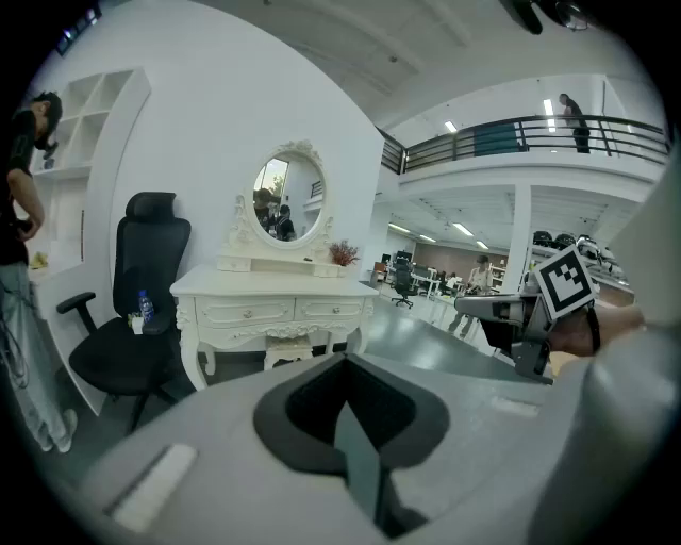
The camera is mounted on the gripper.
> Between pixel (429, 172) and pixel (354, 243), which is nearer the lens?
pixel (354, 243)
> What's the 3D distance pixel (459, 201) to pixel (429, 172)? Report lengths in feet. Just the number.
3.6
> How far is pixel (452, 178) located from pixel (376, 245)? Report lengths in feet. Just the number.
8.0
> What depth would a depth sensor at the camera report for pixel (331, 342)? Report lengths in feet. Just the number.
4.3
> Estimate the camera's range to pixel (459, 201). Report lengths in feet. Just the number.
9.1
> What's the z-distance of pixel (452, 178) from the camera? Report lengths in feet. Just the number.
6.5
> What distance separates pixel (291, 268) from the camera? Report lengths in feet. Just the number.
3.1
